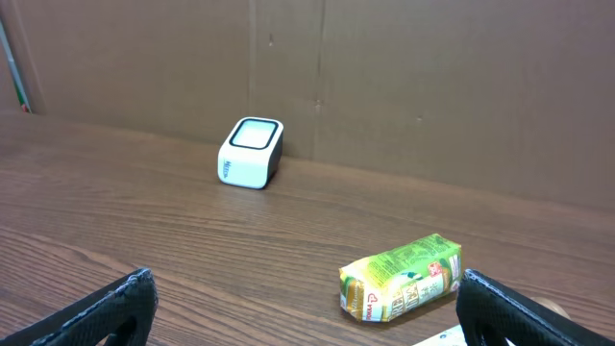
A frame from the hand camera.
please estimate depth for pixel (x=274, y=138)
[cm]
54.7
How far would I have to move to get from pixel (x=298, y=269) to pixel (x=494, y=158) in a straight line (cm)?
41.9
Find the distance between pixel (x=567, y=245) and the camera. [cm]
43.5
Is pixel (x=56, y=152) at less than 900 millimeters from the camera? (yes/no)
Yes
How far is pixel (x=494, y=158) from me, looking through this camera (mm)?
554
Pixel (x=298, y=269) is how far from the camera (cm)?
36.3
